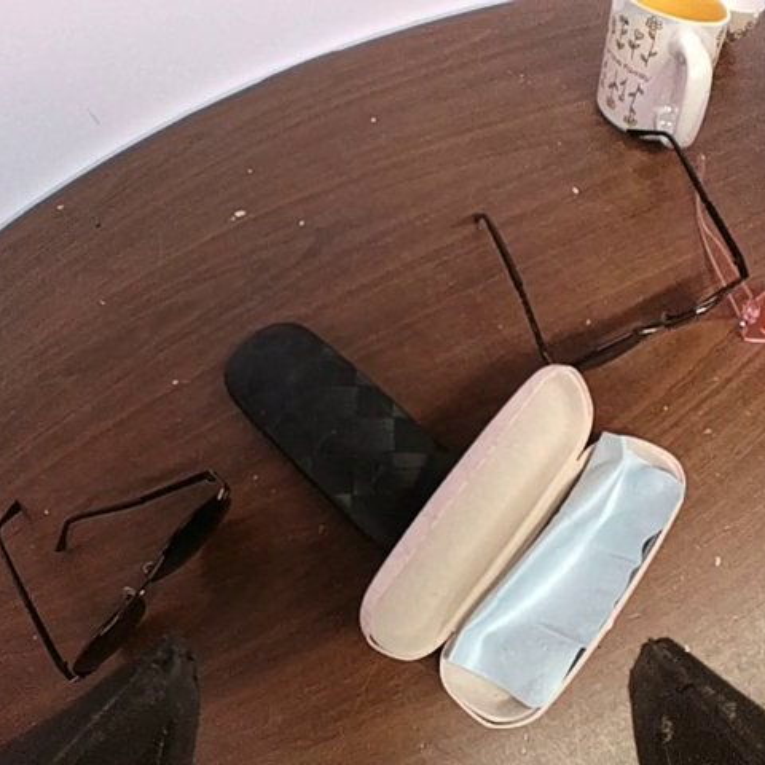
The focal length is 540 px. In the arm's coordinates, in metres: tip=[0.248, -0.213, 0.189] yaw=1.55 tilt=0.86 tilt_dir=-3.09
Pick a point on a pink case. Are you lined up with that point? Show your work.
Pink case: at (502, 493)
Spot straight below the gripper: (442, 650)
Error right in the picture ~ 0.029 m
Error up in the picture ~ 0.074 m
Picture right, in the arm's axes = (cos(yaw), sin(yaw)) = (cos(1.55), sin(1.55)) = (0.021, 1.000)
Picture up, in the arm's axes = (-sin(yaw), cos(yaw)) = (-1.000, 0.021)
Move = error right * picture right + error up * picture up = 0.029 * (0.021, 1.000) + 0.074 * (-1.000, 0.021) = (-0.073, 0.031) m
New position = tip + move = (0.248, -0.213) + (-0.073, 0.031) = (0.175, -0.182) m
Length of the move = sqrt((-0.073)**2 + 0.031**2) = 0.079 m
Lined up (within 0.02 m)? 0.079 >= 0.02, so no
